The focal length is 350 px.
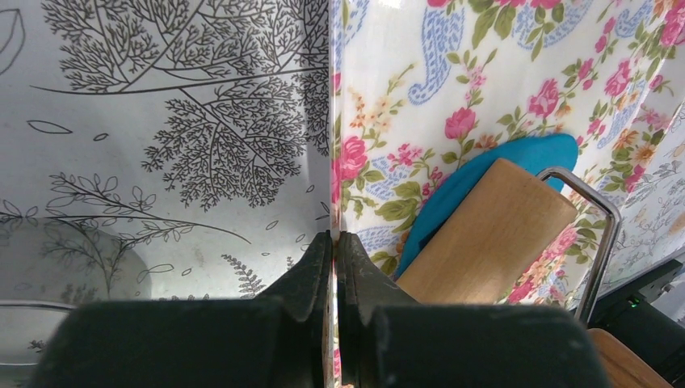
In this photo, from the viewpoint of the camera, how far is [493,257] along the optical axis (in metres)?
0.147

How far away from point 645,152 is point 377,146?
194 millimetres

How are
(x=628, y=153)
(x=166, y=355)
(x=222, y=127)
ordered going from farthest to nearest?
(x=628, y=153) → (x=222, y=127) → (x=166, y=355)

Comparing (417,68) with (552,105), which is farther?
(552,105)

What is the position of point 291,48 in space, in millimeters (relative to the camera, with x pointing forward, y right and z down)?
(107, -16, -46)

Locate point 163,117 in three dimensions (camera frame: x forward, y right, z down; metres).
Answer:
(0.103, -0.054, -0.024)

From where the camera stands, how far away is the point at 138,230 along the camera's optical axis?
0.118 m

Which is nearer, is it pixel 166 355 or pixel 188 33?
pixel 166 355

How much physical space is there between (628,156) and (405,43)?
0.193 metres

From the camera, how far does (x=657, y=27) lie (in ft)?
0.557

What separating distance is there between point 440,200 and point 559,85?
0.077m

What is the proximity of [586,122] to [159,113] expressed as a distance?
0.206 metres

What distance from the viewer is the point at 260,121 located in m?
0.115

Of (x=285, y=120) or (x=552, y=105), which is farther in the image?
(x=552, y=105)

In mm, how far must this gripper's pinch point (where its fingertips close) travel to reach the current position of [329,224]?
9

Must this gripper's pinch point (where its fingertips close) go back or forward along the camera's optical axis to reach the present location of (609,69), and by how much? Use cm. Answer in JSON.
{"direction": "forward", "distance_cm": 2.2}

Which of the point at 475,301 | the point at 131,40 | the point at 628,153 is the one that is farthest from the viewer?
the point at 628,153

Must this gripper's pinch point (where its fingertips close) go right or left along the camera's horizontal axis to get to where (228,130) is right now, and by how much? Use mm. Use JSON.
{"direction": "left", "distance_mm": 35}

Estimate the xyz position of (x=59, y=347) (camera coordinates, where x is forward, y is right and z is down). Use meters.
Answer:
(0.031, -0.026, 0.013)

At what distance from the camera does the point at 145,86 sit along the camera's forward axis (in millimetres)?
96

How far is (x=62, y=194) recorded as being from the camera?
10.2cm

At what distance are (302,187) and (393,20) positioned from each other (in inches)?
2.63

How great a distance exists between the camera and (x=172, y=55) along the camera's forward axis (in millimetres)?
95

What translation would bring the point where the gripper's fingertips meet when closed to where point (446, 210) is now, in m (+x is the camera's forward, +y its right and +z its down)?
(0.018, 0.051, -0.013)

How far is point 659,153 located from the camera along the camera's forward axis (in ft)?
0.823

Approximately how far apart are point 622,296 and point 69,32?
492 mm

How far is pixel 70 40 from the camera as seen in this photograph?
8.5 centimetres
